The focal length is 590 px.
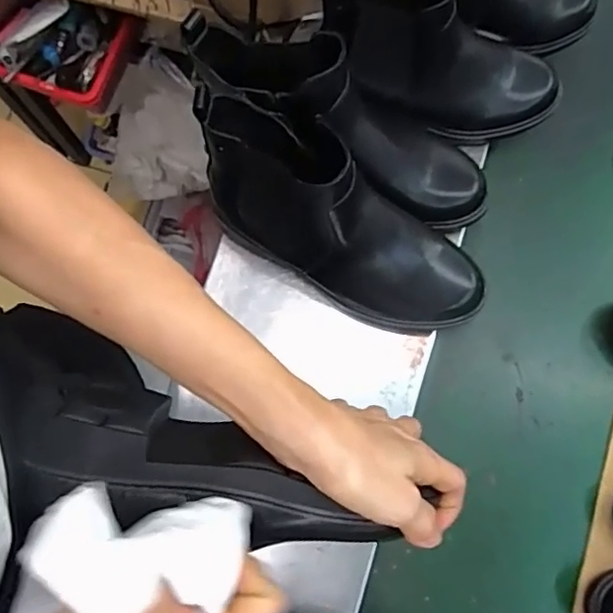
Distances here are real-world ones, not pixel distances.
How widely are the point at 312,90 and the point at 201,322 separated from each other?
0.235 metres

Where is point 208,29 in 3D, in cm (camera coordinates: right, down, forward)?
(-7.7, -21.7, 47.0)

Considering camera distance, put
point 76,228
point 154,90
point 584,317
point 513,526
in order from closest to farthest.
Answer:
point 76,228 → point 513,526 → point 584,317 → point 154,90

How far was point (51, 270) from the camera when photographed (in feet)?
0.934

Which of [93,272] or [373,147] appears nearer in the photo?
[93,272]

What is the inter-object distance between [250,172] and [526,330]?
334 mm

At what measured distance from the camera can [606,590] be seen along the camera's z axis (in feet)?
1.761

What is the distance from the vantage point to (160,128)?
0.997 meters

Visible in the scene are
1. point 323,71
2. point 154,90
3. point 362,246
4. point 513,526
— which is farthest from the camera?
point 154,90

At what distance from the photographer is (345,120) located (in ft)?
1.666

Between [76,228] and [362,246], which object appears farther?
[362,246]

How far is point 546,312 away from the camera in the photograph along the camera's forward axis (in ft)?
2.044

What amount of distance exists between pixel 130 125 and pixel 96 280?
31.37 inches

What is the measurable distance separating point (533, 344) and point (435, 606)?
0.276m

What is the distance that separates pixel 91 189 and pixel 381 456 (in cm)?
19.6

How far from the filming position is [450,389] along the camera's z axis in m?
0.608

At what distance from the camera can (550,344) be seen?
613 millimetres

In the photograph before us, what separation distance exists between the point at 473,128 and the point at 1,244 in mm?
462

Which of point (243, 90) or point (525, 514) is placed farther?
point (525, 514)

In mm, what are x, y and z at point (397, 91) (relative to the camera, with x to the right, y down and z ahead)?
(87, -204, 569)

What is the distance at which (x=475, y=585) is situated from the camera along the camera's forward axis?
21.97 inches

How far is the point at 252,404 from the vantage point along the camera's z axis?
11.45 inches

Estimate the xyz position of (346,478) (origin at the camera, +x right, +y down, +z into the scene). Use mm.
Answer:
(19, 83, 285)
